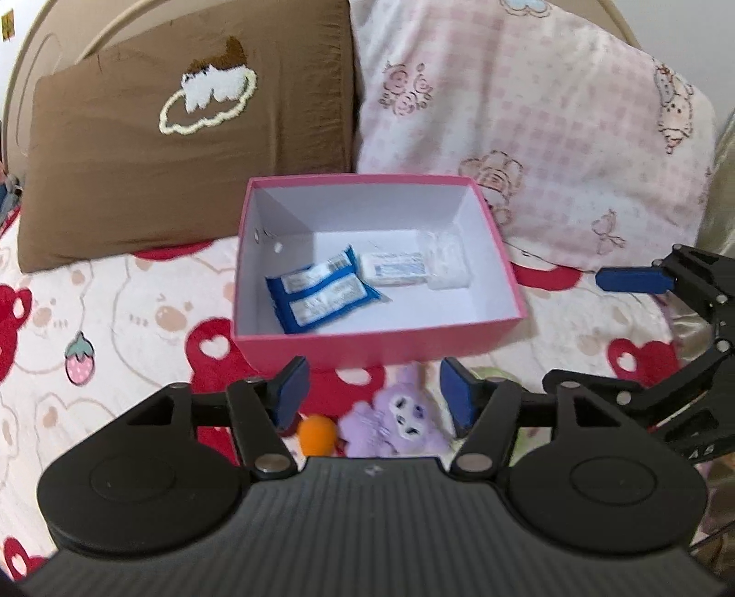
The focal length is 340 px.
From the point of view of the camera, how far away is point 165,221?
41.0 centimetres

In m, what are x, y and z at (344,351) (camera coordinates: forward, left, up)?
(0.328, 0.025, -0.066)

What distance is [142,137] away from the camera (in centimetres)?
36.5

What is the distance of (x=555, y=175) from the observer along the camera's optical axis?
42.1 cm

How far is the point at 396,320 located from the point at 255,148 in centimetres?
27.8

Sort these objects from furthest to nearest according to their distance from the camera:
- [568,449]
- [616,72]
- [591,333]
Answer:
1. [591,333]
2. [616,72]
3. [568,449]

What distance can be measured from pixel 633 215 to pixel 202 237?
64.9 centimetres

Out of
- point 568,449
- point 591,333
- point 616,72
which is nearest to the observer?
point 568,449

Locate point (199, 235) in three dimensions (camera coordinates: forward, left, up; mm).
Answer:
(439, 241, 67)

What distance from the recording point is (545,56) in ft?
1.05

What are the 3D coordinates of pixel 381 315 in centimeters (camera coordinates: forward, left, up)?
(42.4, -1.3, -3.9)

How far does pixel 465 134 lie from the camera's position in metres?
0.40

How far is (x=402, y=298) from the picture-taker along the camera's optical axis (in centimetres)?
43.8

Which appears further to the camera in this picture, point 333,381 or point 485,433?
point 333,381

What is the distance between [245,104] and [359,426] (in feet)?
1.29

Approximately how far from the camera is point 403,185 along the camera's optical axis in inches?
16.43

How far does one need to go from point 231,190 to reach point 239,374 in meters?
0.23

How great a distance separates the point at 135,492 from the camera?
0.04 meters

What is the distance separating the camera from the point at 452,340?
0.34m

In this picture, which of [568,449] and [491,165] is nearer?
[568,449]

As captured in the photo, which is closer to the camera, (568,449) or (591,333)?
(568,449)

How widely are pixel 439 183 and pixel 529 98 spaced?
0.17 metres

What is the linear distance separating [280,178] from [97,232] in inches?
12.18
